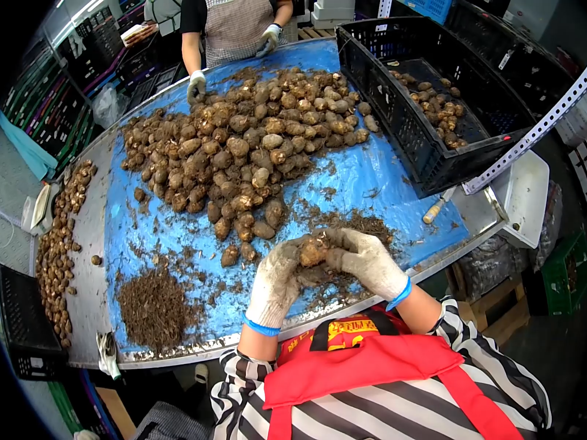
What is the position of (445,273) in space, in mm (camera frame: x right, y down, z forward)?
(1038, 375, 1262)

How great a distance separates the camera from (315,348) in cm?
32.8

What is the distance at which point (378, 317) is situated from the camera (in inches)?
14.78

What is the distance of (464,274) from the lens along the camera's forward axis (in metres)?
1.056

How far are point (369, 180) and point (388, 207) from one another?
0.090 meters

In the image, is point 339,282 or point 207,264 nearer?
point 339,282

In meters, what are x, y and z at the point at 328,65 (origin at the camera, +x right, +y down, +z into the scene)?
(0.121, -0.628, 0.748)

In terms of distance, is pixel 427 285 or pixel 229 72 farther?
pixel 427 285

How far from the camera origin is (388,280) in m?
0.279

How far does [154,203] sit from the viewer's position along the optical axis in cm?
63.2

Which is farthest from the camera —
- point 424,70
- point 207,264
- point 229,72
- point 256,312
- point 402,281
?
point 229,72

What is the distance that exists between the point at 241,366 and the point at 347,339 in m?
0.177

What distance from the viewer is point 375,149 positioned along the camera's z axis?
60.0cm

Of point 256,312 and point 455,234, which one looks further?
point 455,234

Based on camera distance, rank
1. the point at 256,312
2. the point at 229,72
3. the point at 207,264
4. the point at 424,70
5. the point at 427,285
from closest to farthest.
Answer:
the point at 256,312 < the point at 207,264 < the point at 424,70 < the point at 229,72 < the point at 427,285

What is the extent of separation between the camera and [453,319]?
255 mm

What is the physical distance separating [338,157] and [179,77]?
1.439m

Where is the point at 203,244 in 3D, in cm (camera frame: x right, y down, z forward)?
(-23.9, 6.4, 56.3)

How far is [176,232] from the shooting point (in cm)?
58.8

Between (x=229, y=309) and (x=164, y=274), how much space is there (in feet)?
0.704

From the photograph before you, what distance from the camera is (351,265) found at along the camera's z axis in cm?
29.3

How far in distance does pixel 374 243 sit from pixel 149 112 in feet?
3.678

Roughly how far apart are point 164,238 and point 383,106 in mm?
744
